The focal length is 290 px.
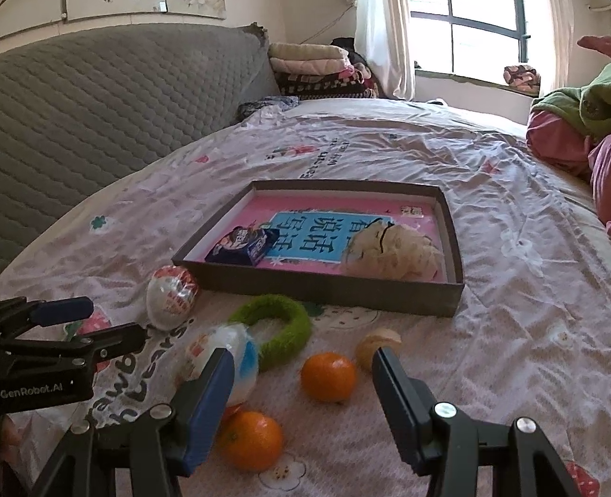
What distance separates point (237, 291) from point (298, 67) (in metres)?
1.851

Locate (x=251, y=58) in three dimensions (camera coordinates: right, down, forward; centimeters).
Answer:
(-30.8, -111.7, 142.4)

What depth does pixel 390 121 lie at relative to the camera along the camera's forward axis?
32.59 inches

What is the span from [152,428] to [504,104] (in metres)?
3.166

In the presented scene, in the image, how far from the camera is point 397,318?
24.3 cm

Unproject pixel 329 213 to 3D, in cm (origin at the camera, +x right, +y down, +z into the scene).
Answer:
(3.4, -4.9, 41.1)

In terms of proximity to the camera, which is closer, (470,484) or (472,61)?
(470,484)

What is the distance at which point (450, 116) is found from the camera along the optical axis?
1.138 meters

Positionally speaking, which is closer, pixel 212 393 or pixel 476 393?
pixel 212 393

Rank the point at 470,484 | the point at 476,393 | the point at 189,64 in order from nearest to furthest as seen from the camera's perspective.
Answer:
the point at 470,484, the point at 476,393, the point at 189,64

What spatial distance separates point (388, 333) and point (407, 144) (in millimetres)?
593

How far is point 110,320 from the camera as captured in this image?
0.845 ft

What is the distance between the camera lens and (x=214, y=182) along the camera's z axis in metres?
0.548

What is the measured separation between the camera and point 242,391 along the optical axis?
0.504ft

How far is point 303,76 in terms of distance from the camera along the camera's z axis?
1705 millimetres

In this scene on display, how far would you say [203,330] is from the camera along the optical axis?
0.254 metres

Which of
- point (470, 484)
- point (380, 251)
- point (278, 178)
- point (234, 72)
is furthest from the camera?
point (234, 72)

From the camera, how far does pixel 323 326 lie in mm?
240

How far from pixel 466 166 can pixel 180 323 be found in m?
0.609

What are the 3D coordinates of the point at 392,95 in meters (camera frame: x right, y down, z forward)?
(0.746, -1.353, 2.223)

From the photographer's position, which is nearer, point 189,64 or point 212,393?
point 212,393

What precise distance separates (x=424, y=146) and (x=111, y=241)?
690 millimetres

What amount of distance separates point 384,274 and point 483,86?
289.8 cm
